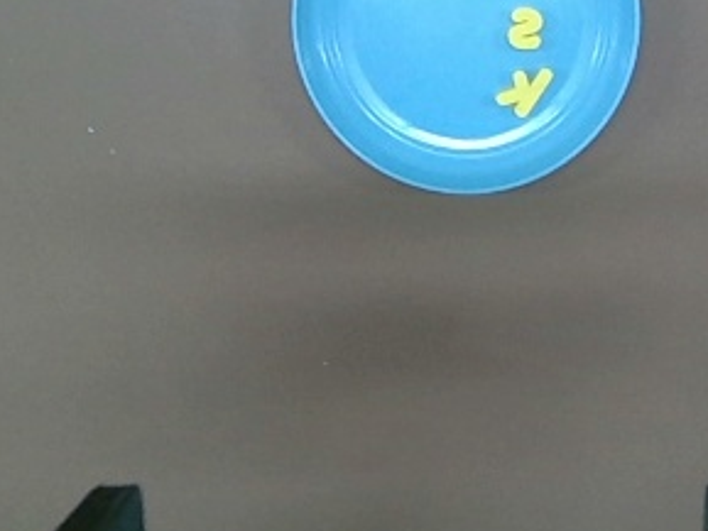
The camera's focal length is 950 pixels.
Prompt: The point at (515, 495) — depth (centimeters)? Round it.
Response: Looks like 63 centimeters.

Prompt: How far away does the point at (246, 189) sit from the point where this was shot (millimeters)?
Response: Its depth is about 589 millimeters.

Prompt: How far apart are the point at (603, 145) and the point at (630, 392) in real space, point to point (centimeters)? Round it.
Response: roughly 16 centimeters

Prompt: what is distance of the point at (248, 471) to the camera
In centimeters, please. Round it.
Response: Close to 64 centimeters.

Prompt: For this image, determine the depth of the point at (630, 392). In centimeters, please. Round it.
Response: I'd estimate 60 centimeters.

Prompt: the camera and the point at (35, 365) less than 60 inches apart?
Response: Yep

